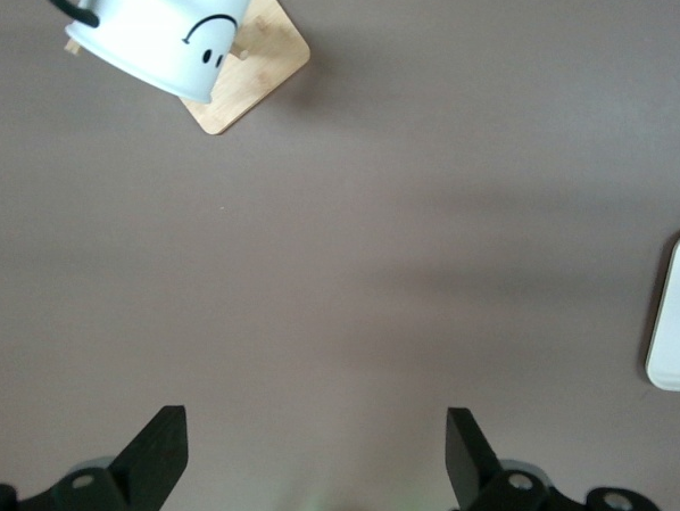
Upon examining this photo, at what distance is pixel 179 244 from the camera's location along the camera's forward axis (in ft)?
1.952

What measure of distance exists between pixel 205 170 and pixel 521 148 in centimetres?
39.5

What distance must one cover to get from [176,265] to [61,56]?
0.961 ft

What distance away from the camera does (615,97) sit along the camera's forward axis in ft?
1.676

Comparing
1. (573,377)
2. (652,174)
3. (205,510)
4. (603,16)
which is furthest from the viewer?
(205,510)

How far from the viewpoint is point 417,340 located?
1.969 feet

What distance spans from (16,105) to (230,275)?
1.138 feet

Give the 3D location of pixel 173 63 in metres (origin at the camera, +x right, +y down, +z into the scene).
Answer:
(-0.102, -0.118, 0.272)

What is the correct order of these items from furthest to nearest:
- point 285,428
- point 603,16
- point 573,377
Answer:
point 285,428 → point 573,377 → point 603,16

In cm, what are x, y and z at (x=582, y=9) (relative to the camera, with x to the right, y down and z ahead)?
(27.2, -27.6, 49.3)

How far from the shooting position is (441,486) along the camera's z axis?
0.652 metres

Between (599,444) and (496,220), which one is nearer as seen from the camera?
(496,220)

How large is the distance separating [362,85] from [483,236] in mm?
239

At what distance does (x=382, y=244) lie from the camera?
57.3 centimetres

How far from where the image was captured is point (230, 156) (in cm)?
56.3

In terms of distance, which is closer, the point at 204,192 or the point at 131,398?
the point at 204,192

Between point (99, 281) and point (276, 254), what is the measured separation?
258 millimetres

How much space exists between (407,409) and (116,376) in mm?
432

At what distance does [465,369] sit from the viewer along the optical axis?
0.605 m

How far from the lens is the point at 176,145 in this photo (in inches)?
22.24

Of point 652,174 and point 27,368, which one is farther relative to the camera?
point 27,368

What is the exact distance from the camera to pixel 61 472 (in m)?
0.701

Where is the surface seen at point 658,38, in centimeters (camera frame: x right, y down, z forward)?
(35.9, -24.4, 49.3)
